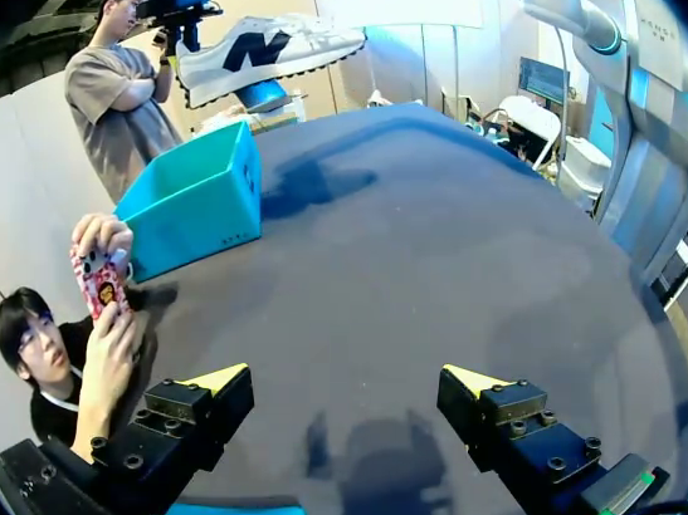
Prompt: How far does the spot at pixel (242, 128) lie from the point of view of this shot? Give it in inches. Answer in JSON.
Response: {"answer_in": 21.1}

Prompt: which of the spot at pixel (283, 173) and the spot at pixel (328, 433) does the camera see from farther away
Answer in JSON.
Response: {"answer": "spot at pixel (283, 173)"}

Prompt: depth of the spot at pixel (414, 53) relative to the spot at pixel (510, 244), how much more
Give it in inches. Answer in JSON.
Response: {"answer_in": 51.3}

Prompt: the spot at pixel (569, 341) further from lens than the spot at pixel (259, 160)
Answer in JSON.
Response: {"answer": false}

Prompt: how far away is the spot at pixel (242, 128) from the spot at pixel (259, 160)
Give it in inches. Answer in JSON.
Response: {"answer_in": 6.2}

